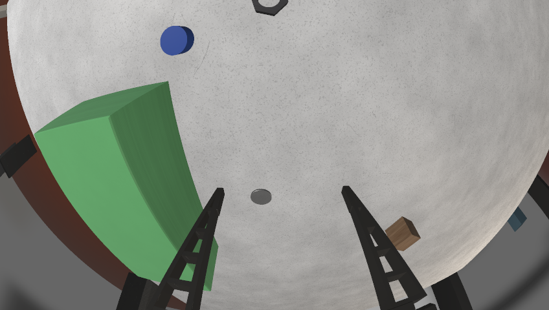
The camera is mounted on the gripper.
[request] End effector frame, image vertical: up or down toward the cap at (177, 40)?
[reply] up
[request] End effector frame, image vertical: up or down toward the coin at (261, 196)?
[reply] down
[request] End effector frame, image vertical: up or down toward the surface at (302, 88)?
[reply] up
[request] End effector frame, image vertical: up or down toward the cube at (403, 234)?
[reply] down
